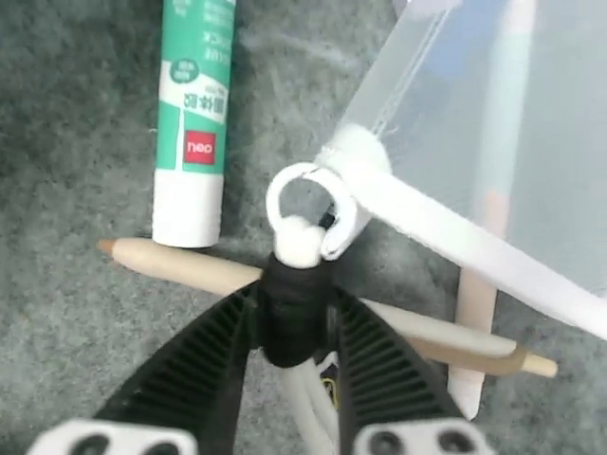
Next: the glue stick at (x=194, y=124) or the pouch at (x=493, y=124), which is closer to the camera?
The glue stick, it seems.
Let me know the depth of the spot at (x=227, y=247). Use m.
0.144 meters from the camera.
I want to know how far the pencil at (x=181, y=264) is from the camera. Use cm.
Estimated at 13.5 centimeters.
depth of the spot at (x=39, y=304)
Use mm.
The spot at (x=39, y=304) sits about 142 millimeters away.
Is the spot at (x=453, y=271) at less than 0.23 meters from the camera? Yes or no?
yes
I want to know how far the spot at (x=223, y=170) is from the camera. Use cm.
It's about 13.1 centimeters away.
